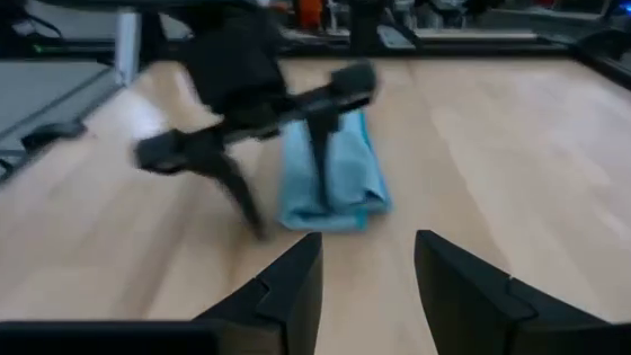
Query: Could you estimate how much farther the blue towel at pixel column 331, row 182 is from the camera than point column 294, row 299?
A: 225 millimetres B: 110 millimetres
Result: A
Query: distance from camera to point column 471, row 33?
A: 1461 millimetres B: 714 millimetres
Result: B
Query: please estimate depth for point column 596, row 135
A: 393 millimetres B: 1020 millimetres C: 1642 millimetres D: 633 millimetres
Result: A
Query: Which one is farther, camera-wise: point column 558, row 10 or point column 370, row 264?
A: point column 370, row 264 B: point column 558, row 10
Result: B
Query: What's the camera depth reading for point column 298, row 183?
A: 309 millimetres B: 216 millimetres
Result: A
